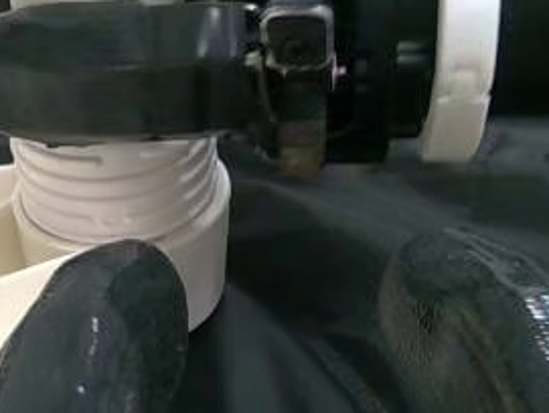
[request] What's the extra depth of the spot at (43, 175) beyond the spot at (268, 57)?
[reply] I'd say 2.6 centimeters.
[request] Check which of the threaded collar at pixel (114, 185) and the spot at (477, 258) is farther from the camera.
[reply] Looks like the threaded collar at pixel (114, 185).
[request] What is the direct line distance between the spot at (173, 7) and the threaded collar at pixel (114, 185)?
[reply] Best guess: 4.1 centimeters.
[request] Which is closer: the spot at (173, 7), the spot at (77, 219)?
[reply] It looks like the spot at (173, 7) is nearer.
[request] What's the length of the vector from the spot at (77, 219) to the spot at (201, 150)?
[reply] ~3.0 centimeters
[request] Estimate the camera's range to the spot at (466, 134).
[reply] The spot at (466, 134) sits about 15.6 centimeters away.
[request] Tell me the distance from the viewpoint to the spot at (201, 150).
[reply] About 17.5 centimeters from the camera.
